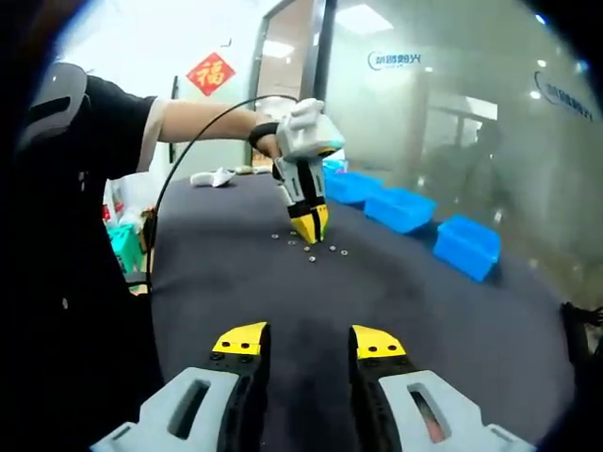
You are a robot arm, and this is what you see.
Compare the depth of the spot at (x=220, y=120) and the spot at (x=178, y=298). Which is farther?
Probably the spot at (x=220, y=120).
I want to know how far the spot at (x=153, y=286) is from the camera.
170 mm.
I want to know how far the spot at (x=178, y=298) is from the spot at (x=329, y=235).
Just about 240 mm.
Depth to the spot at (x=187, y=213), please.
The spot at (x=187, y=213) sits about 352 mm away.
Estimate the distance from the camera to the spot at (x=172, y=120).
Roughly 219 mm from the viewpoint.
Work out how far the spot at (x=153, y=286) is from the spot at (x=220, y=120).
Close to 251 mm.
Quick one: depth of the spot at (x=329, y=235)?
Approximately 325 mm.
